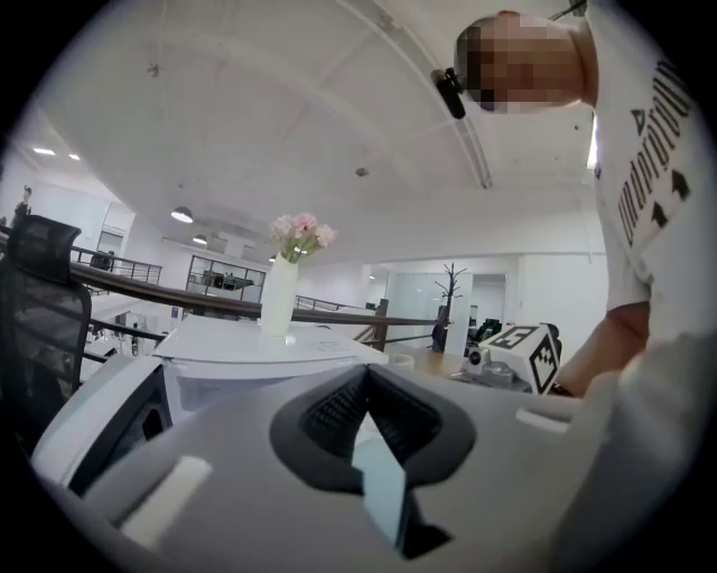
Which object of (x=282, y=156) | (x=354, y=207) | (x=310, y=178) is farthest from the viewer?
(x=354, y=207)

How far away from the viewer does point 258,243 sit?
5.70 m

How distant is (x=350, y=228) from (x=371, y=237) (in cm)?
95.4

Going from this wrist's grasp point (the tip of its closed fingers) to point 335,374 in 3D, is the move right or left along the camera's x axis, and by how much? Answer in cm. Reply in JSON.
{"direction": "left", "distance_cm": 2.3}

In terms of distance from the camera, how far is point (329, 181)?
10.933 ft

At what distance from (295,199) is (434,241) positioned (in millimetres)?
3624

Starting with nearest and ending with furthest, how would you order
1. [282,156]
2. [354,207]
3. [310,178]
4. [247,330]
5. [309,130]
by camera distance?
[247,330], [309,130], [282,156], [310,178], [354,207]

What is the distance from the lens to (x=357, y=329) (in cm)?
326.0

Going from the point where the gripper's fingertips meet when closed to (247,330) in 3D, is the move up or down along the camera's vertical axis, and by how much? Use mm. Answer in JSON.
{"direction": "down", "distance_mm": 60}

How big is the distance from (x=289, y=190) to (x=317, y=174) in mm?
1061

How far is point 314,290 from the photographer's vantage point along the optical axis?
19.393ft

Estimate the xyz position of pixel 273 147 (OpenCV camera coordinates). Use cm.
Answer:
(-161.2, -250.2, 237.9)

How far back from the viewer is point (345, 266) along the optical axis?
16.164 feet

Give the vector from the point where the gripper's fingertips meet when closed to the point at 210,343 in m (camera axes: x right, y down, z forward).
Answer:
(-0.262, 0.047, 0.107)

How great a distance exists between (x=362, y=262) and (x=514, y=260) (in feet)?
12.45

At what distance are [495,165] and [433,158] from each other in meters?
1.02

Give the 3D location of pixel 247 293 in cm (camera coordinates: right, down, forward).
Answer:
(-450.8, 41.4, 586.8)

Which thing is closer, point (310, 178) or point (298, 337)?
point (298, 337)

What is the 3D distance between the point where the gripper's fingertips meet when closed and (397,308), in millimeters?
5207

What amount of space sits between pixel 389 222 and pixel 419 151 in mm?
1758

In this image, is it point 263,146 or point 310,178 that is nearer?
point 263,146

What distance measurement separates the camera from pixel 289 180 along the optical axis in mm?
3353

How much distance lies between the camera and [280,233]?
0.35 m

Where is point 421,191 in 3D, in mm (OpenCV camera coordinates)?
(1222, -1873, 3095)

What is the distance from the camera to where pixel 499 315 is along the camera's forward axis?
13.799 ft

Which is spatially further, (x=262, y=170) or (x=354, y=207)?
(x=354, y=207)

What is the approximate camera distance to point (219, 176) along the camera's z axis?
287.3 cm
